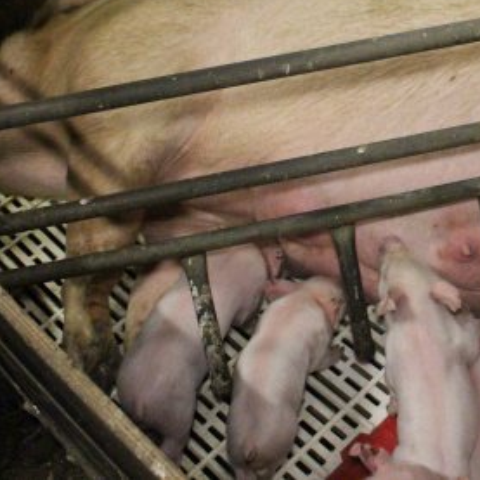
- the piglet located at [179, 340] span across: 0.13 metres.
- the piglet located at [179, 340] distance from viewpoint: 1.71 metres.
